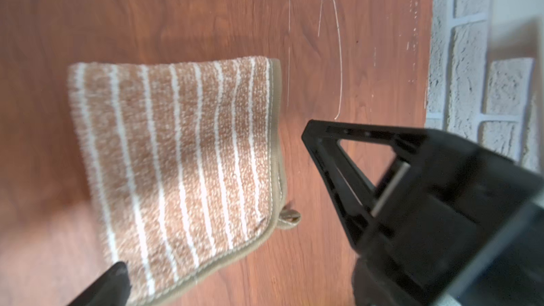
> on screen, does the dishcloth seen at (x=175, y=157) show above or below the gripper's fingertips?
above
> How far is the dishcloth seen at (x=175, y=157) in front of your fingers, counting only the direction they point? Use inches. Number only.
2.4
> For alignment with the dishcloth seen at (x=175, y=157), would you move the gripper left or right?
left
